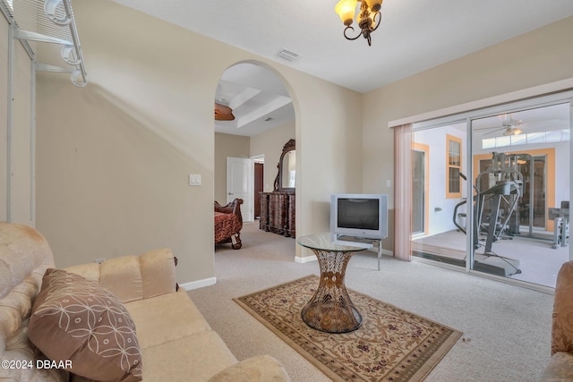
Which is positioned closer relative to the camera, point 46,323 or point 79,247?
point 46,323

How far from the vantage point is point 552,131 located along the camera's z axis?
2.73 metres

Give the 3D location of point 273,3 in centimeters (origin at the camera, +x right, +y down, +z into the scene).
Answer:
(-12, -171, 221)

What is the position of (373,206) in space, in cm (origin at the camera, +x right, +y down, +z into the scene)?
(121, 21, 335)

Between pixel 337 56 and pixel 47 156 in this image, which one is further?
pixel 337 56

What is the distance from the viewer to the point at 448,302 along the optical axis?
235cm

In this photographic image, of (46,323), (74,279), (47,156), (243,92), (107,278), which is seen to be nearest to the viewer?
(46,323)

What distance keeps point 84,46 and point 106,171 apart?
3.58 feet

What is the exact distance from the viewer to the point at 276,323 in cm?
197

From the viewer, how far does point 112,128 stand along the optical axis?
2.23 m

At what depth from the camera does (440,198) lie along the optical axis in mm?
4539

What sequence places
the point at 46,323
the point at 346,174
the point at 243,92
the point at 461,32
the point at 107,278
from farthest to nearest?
the point at 243,92 > the point at 346,174 > the point at 461,32 > the point at 107,278 > the point at 46,323

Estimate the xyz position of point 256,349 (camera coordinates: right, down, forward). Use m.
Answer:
(-0.21, 1.09, 1.67)

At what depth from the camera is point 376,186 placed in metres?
4.14

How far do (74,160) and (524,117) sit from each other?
4754 mm

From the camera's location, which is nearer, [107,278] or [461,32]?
[107,278]

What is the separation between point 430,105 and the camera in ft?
11.3

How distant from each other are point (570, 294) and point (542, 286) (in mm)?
2188

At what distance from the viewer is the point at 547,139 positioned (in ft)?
9.05

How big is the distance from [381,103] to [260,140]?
4.18 meters

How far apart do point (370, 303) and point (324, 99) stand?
116 inches

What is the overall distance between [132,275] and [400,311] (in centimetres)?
214

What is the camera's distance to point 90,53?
2.14 metres
